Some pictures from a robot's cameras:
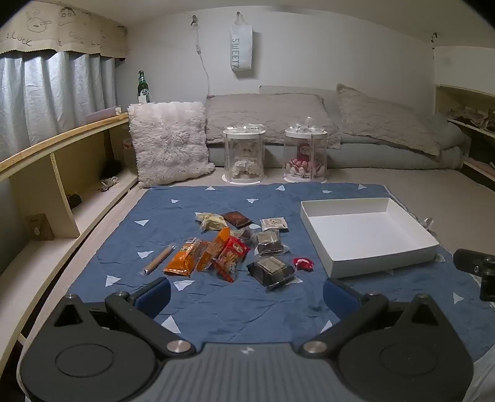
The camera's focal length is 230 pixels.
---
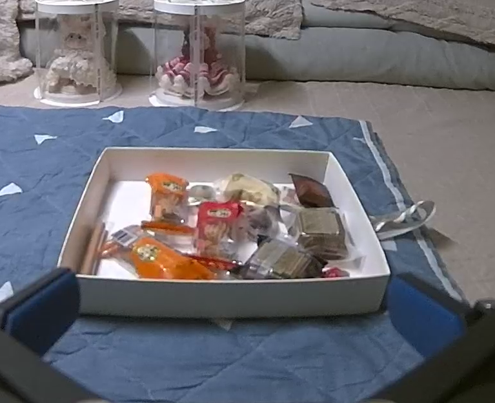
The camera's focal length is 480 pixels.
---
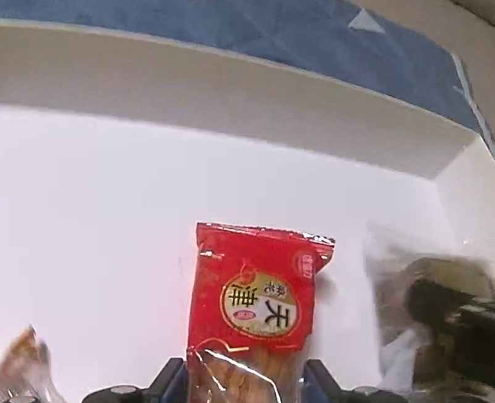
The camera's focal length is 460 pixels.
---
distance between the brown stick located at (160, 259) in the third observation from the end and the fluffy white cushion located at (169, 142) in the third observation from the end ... 57.0cm
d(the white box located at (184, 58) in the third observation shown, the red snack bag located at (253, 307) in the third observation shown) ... 13.1cm
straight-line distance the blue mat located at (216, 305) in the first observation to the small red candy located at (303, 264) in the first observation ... 21.0cm
